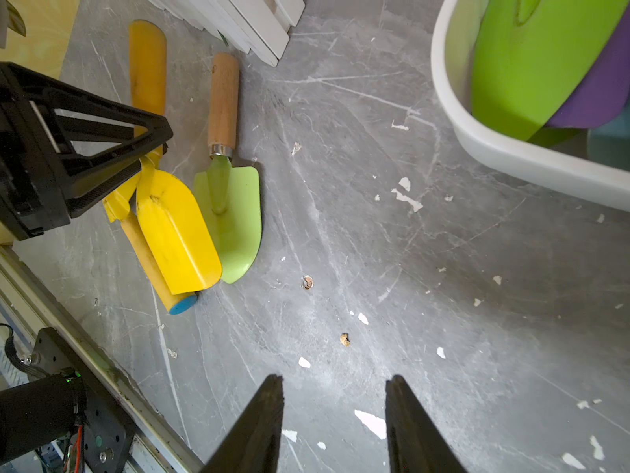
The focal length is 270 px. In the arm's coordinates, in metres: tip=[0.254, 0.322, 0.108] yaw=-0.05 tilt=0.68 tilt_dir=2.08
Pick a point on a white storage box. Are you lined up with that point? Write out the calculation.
White storage box: pixel (574, 176)
Going straight down, the gripper lands at: (386, 329)
Gap right in the picture ≈ 0.085 m
Gap up in the picture ≈ 0.073 m
Picture right, in the arm's axes = (cos(yaw), sin(yaw)) = (cos(-0.05), sin(-0.05)) = (0.999, -0.050)
Picture up, in the arm's axes = (-sin(yaw), cos(yaw)) = (0.050, 0.999)
Move = gap right × picture right + gap up × picture up = 0.085 × (0.999, -0.050) + 0.073 × (0.050, 0.999) = (0.089, 0.069) m
Target = tip + move = (0.254, 0.322) + (0.089, 0.069) = (0.343, 0.391) m
Distance to move = √(0.089² + 0.069²) = 0.113 m
Lined up (within 0.02 m)? 0.113 ≥ 0.02, so no
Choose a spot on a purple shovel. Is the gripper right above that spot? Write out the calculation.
Purple shovel: pixel (595, 102)
Going straight down, the gripper lands at: (386, 329)
Gap right in the picture ≈ 0.105 m
Gap up in the picture ≈ 0.111 m
Picture right, in the arm's axes = (cos(yaw), sin(yaw)) = (cos(-0.05), sin(-0.05)) = (0.999, -0.050)
Picture up, in the arm's axes = (-sin(yaw), cos(yaw)) = (0.050, 0.999)
Move = gap right × picture right + gap up × picture up = 0.105 × (0.999, -0.050) + 0.111 × (0.050, 0.999) = (0.110, 0.106) m
Target = tip + move = (0.254, 0.322) + (0.110, 0.106) = (0.364, 0.428) m
Distance to move = √(0.110² + 0.106²) = 0.153 m
Lined up (within 0.02 m)? 0.153 ≥ 0.02, so no
